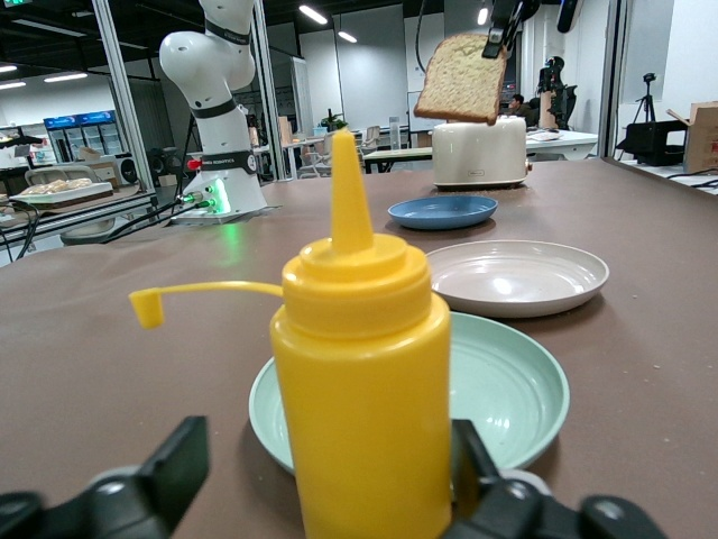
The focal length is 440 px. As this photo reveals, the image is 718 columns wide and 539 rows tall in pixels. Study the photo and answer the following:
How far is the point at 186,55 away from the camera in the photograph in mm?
864

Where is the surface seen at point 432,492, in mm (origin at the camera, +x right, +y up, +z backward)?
(17, -54, -106)

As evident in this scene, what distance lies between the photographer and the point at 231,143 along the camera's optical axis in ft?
3.240

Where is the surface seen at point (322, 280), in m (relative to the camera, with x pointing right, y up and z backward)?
(-0.008, -0.002, -0.091)

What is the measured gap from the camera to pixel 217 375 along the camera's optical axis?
35.3cm

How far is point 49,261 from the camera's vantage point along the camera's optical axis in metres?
0.774

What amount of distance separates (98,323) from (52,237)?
4.138 feet

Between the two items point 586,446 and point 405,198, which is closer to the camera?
point 586,446

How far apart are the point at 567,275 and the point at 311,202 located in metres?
0.761

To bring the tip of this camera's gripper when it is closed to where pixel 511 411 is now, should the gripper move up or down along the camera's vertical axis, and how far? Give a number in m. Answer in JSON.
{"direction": "down", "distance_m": 0.027}

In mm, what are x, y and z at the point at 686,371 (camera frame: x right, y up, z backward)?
(226, -69, -300)

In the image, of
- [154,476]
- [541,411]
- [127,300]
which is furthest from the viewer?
[127,300]

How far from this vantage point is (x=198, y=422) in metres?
0.142

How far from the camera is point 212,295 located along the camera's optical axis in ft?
1.746

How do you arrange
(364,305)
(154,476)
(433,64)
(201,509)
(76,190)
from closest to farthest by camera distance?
(364,305), (154,476), (201,509), (433,64), (76,190)

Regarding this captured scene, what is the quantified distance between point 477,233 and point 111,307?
532mm

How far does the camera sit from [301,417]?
9.7 centimetres

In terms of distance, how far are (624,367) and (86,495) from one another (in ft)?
1.081

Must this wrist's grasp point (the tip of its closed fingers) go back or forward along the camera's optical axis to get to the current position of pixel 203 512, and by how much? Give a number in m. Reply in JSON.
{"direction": "forward", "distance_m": 0.060}

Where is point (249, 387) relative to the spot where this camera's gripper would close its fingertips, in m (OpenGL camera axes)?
(-0.075, -0.029, -0.168)

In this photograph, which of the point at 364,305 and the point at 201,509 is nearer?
the point at 364,305

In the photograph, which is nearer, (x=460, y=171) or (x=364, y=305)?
(x=364, y=305)

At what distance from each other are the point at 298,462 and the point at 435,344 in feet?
0.150

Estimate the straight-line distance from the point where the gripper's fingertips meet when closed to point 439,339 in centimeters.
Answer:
8.6

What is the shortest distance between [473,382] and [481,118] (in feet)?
1.741

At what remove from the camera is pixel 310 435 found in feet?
0.320

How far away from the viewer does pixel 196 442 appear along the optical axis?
0.140 meters
